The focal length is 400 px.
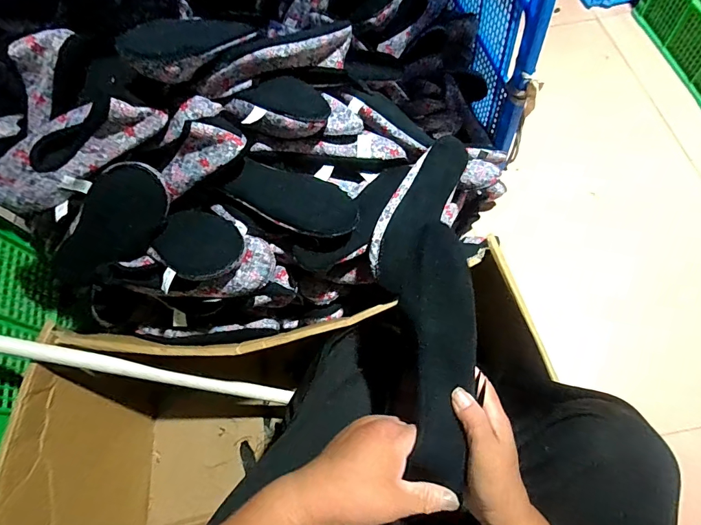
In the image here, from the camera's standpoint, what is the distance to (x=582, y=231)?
3.927ft

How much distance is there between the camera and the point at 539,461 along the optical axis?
392 millimetres

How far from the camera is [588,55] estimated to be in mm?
1250

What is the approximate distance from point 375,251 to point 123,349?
16.47 inches

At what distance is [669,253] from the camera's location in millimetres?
1028

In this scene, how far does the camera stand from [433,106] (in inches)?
35.53

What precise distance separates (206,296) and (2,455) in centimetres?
34.5

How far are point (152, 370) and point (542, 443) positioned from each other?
1.939 feet

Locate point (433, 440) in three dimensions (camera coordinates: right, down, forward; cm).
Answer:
(7.6, 16.1, 35.4)

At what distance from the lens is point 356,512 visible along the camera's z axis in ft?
1.009

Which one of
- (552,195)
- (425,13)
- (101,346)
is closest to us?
(101,346)

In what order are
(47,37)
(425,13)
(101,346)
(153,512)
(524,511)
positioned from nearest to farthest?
(524,511) < (47,37) < (101,346) < (153,512) < (425,13)

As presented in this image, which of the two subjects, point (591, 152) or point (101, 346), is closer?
point (101, 346)

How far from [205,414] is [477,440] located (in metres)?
0.660

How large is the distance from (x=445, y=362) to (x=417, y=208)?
0.301m

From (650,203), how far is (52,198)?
4.453 ft

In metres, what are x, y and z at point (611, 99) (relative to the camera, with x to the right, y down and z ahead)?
(0.841, -0.524, 1.212)

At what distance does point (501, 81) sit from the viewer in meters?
0.857

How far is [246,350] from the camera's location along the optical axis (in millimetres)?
624

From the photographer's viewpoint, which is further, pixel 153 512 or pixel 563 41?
pixel 563 41

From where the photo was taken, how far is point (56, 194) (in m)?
0.558

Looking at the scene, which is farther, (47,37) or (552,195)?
(552,195)

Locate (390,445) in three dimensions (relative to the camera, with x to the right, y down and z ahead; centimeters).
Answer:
(3.4, 14.9, 32.2)
